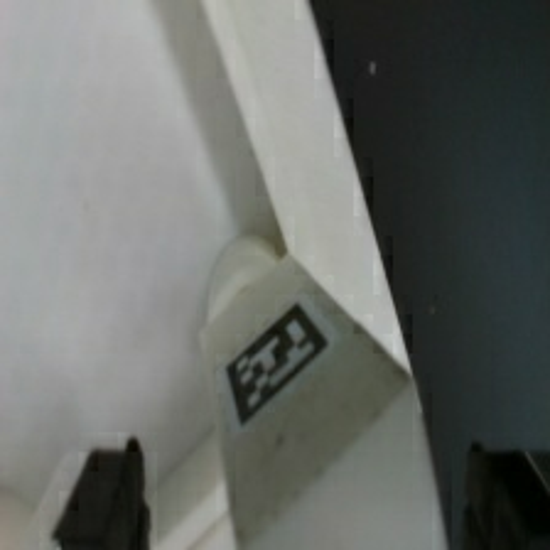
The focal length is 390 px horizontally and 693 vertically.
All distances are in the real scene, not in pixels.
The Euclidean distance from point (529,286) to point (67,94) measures 7.7 in.
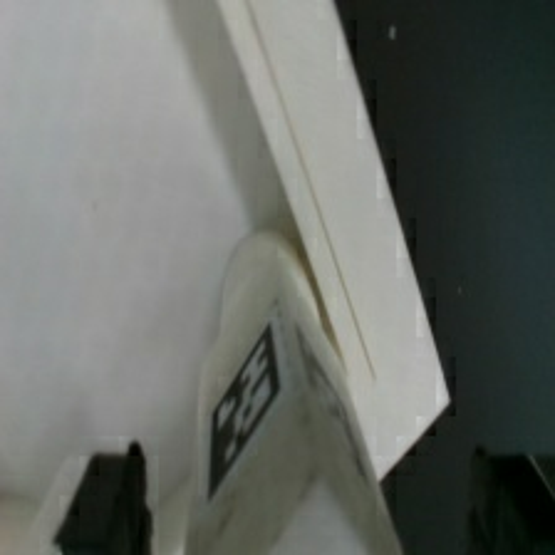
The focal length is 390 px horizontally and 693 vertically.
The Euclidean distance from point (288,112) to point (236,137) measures 1.2 in.
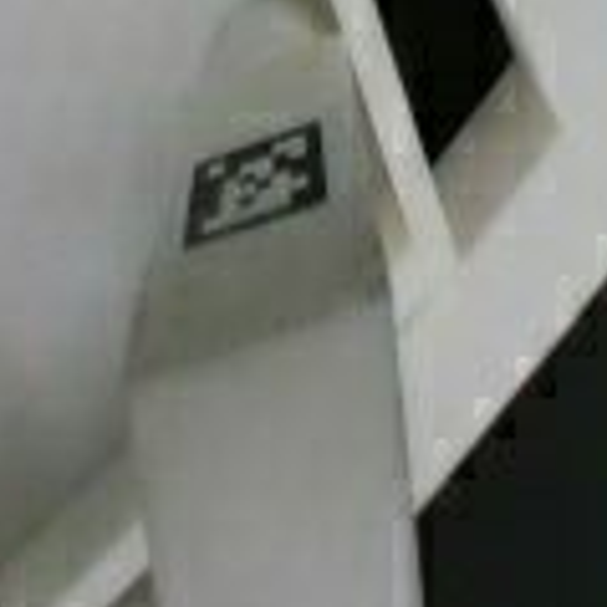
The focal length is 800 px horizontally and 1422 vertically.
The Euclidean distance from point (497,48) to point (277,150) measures 2.9 in.
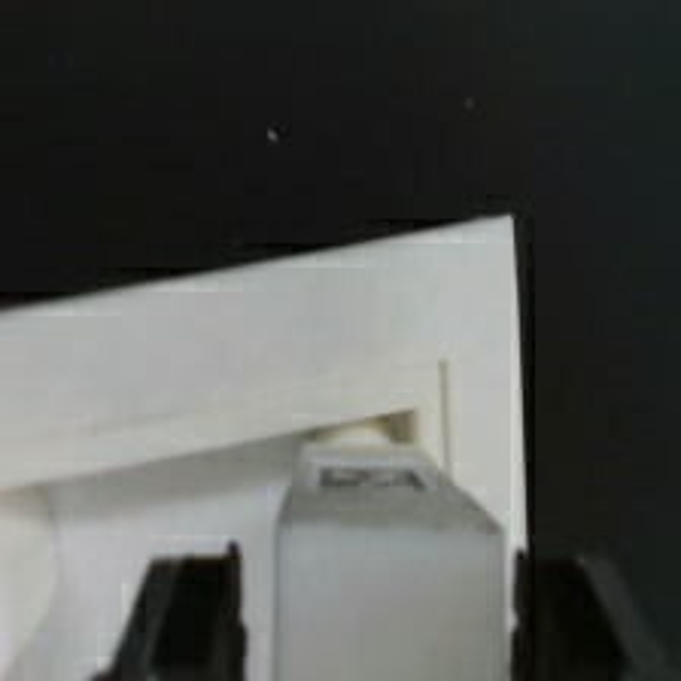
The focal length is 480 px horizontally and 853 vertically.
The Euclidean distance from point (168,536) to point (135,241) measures 2.2 in.
